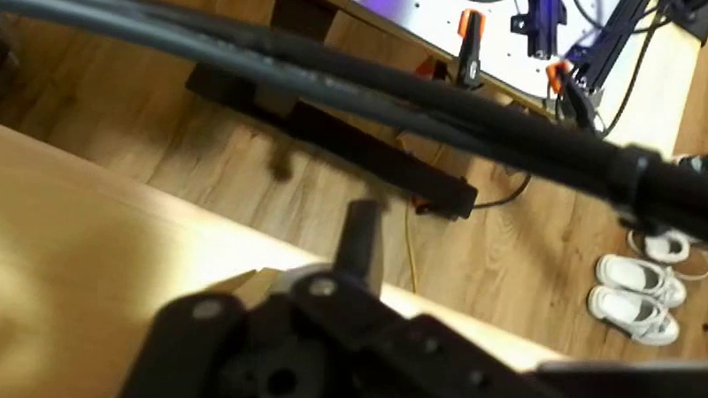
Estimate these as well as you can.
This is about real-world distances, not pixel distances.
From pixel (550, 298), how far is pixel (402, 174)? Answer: Just about 0.492 metres.
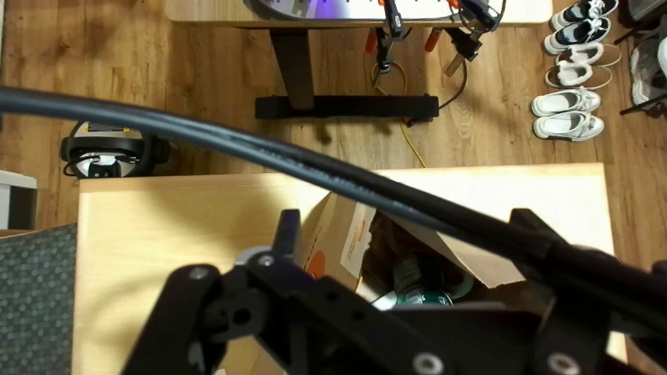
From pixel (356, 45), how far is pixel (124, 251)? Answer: Just about 1.177 metres.
